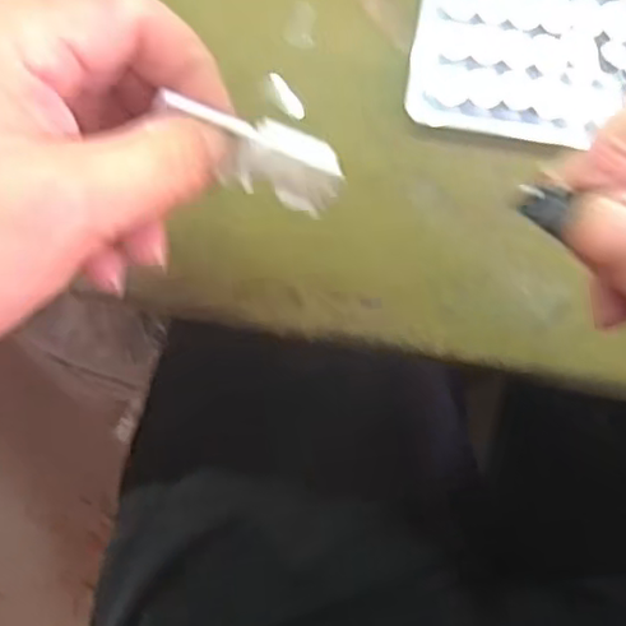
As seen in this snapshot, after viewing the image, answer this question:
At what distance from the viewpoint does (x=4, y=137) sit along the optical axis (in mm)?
185

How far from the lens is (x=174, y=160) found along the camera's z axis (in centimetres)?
21.0

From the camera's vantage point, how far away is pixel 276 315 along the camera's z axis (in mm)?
287

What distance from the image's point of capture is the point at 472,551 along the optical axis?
0.387m

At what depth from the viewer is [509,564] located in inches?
14.95

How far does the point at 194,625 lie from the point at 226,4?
0.892ft

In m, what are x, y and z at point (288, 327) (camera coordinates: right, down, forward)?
(-0.007, 0.005, 0.286)

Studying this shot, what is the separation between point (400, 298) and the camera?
282 mm

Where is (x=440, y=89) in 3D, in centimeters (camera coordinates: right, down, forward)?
(4.7, -8.1, 28.3)

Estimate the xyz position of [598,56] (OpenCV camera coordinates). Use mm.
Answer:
(104, -93, 273)

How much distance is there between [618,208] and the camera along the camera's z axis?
0.147 meters

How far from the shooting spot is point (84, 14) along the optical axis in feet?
0.635

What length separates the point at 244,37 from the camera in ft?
0.991
